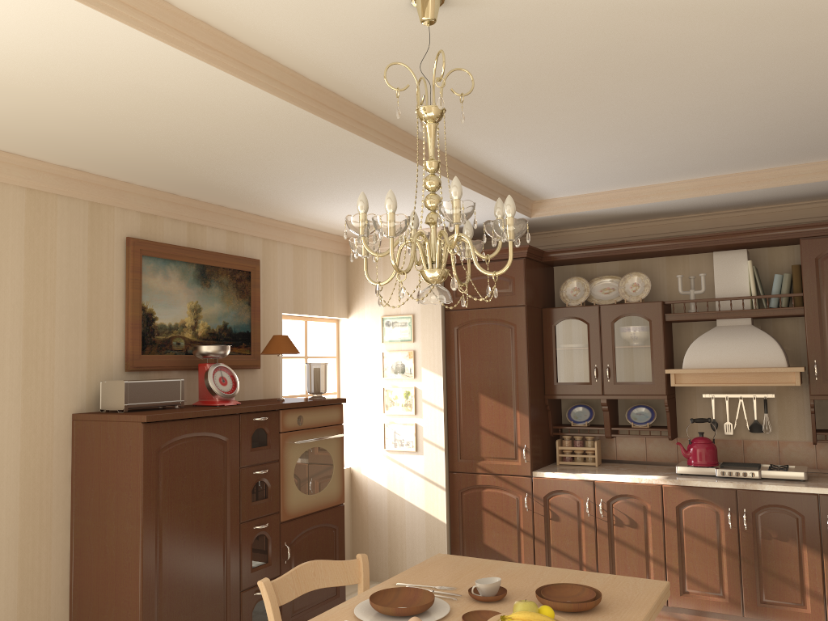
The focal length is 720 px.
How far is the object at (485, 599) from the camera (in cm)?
233.2
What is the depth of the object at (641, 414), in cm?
477.8
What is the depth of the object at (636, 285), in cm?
479.0
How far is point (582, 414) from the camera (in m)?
4.946
